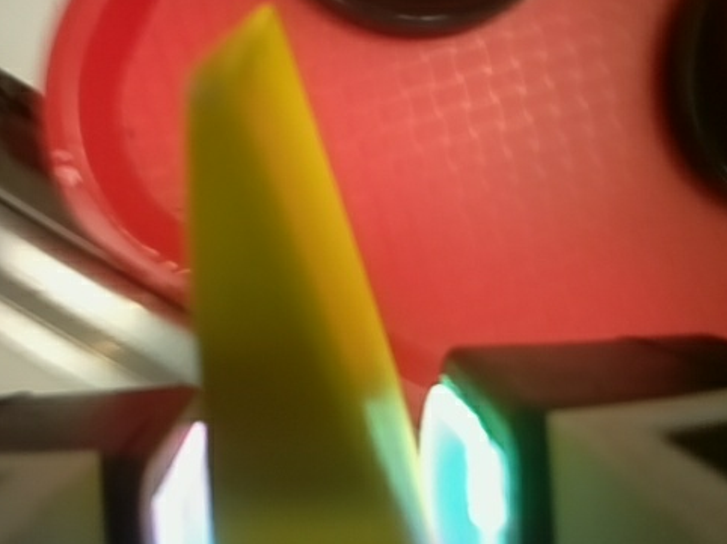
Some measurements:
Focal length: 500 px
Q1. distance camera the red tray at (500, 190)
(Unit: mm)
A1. 152 mm

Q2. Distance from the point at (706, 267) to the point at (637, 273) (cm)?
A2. 2.4 cm

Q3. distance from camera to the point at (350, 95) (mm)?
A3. 142 mm

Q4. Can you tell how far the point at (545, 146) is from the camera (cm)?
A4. 15.0 cm

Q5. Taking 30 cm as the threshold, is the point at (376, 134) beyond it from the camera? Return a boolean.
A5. False

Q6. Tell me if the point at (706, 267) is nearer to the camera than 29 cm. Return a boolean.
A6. True

